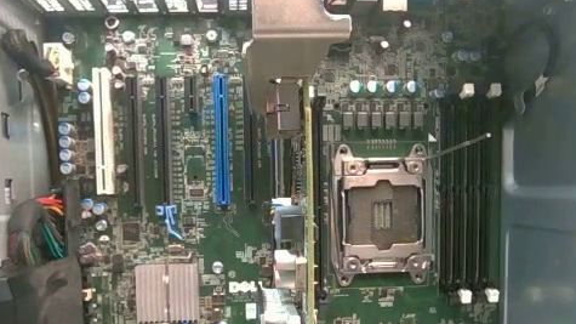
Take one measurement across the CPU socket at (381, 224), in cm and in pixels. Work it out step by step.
Actual size ~ 8.3 cm
Edge pixels: (379, 158), (383, 272)
Size in the image = sqrt((383 - 379)**2 + (272 - 158)**2) = 114 px
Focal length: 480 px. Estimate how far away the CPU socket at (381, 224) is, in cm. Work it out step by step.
Distance from the camera = focal length * actual size / size in the image = 480 * 8.3 / 114 = 34.9 cm
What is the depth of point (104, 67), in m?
0.335
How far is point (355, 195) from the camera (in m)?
0.347
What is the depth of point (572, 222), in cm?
28.2
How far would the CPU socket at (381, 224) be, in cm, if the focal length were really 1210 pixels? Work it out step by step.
Distance from the camera = focal length * actual size / size in the image = 1210 * 8.3 / 114 = 88.1 cm
